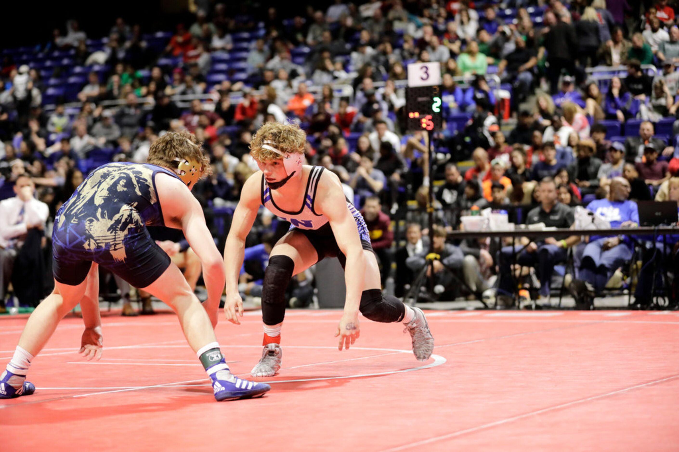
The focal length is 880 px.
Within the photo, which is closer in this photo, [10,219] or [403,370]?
[403,370]

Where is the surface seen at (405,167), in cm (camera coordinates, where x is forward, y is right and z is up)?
(1352, 101, 90)

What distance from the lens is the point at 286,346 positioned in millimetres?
6805

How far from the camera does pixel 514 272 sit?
1048cm

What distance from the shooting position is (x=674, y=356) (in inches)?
213

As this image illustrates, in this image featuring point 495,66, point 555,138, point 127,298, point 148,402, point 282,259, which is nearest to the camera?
point 148,402

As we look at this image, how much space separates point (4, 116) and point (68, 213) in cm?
1610

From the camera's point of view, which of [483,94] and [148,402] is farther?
[483,94]

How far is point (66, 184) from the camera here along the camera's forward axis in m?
12.6

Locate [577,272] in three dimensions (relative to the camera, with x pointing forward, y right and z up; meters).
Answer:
(10.97, 2.96, -0.57)

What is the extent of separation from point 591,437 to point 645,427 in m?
0.29

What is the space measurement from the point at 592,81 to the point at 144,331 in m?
8.61

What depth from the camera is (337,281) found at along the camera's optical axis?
1118 centimetres

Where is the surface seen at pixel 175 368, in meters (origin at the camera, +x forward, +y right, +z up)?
(5.56, -1.04, -0.90)

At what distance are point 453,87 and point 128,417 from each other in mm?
11790

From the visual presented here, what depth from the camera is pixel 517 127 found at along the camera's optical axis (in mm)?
13633

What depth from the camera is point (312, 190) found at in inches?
191

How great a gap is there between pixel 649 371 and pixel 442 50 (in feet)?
37.9

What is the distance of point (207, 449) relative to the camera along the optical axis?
3.10 m

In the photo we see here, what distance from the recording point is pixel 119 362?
5.98 metres

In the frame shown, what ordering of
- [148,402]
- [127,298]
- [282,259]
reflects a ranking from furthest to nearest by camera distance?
[127,298] > [282,259] > [148,402]

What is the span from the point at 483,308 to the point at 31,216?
581 centimetres
